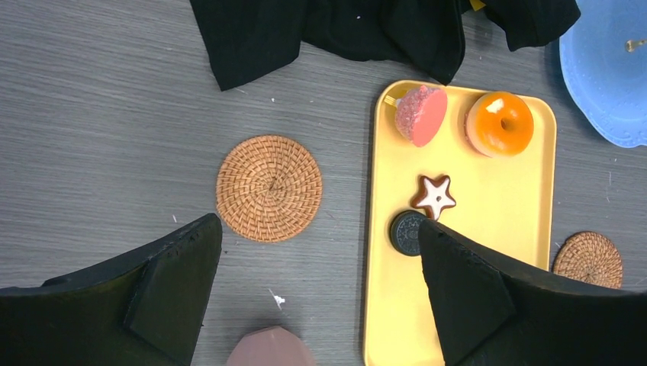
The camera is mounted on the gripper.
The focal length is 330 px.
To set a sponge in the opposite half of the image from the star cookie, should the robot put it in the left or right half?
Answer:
left
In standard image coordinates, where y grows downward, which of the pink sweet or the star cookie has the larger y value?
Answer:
the star cookie
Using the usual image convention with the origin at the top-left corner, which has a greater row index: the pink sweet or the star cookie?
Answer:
the star cookie
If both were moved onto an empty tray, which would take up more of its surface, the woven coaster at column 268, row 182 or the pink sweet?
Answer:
the woven coaster
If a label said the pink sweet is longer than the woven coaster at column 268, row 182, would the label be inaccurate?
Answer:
yes
